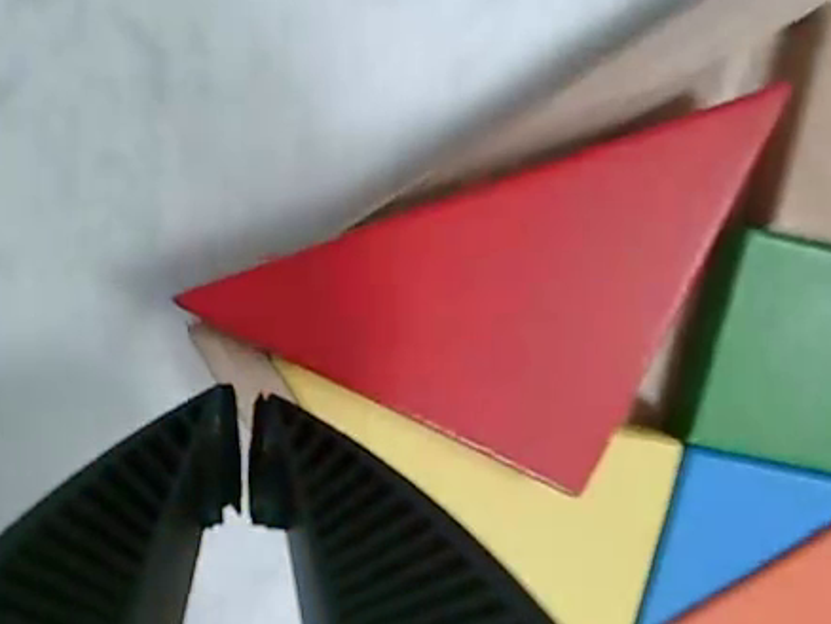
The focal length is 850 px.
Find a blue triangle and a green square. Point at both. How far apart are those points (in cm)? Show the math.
Blue triangle: pixel (754, 520), depth: about 15.3 cm
Green square: pixel (792, 359), depth: about 14.8 cm
Offset in the image plane: about 2.9 cm
Depth offset = 15.3 - 14.8 = 0.5 cm
Distance = sqrt(offset in the image plane^2 + depth offset^2) = sqrt(2.9^2 + 0.5^2) = 2.9 cm
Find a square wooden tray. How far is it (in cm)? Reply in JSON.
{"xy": [659, 65], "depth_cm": 13.9}
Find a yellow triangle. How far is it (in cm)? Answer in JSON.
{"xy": [526, 520], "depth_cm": 15.4}
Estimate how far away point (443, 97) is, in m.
0.141
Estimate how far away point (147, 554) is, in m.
0.098
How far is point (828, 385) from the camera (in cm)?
14.9
